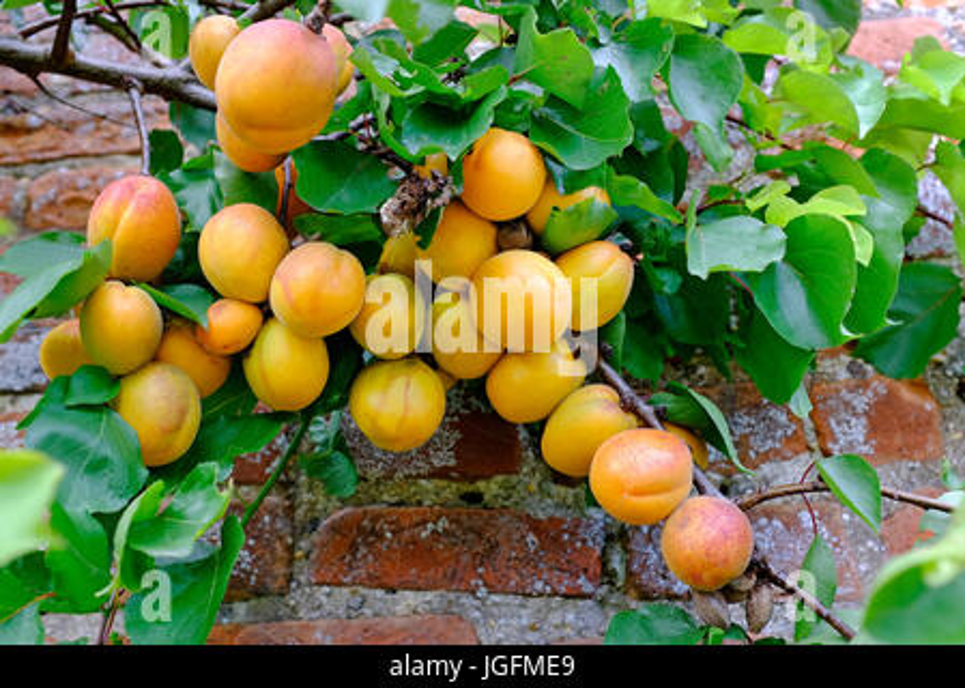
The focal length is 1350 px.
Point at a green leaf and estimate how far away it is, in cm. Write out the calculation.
Pixel: (809, 282)
Edge pixels: (796, 345), (824, 216)
Apparent size = sqrt((824 - 796)**2 + (345 - 216)**2) = 132 px
Physical size ~ 7.6 cm
Depth = focal length * physical size / apparent size = 1350 * 7.6 / 132 = 77.7 cm
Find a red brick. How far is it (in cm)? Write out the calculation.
Pixel: (458, 551)
Edge pixels: (314, 547), (600, 555)
Apparent size = sqrt((600 - 314)**2 + (555 - 547)**2) = 286 px
Physical size ~ 19.3 cm
Depth = focal length * physical size / apparent size = 1350 * 19.3 / 286 = 91.1 cm
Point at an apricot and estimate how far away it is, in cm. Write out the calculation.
Pixel: (276, 84)
Edge pixels: (265, 151), (286, 20)
Apparent size = sqrt((286 - 265)**2 + (151 - 20)**2) = 133 px
Physical size ~ 6.7 cm
Depth = focal length * physical size / apparent size = 1350 * 6.7 / 133 = 68.0 cm
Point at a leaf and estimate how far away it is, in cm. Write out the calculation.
Pixel: (185, 596)
Edge pixels: (138, 643), (243, 534)
Apparent size = sqrt((243 - 138)**2 + (643 - 534)**2) = 151 px
Physical size ~ 8.3 cm
Depth = focal length * physical size / apparent size = 1350 * 8.3 / 151 = 74.2 cm
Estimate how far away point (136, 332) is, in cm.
74.3
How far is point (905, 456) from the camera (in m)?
0.968
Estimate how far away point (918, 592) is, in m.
0.509
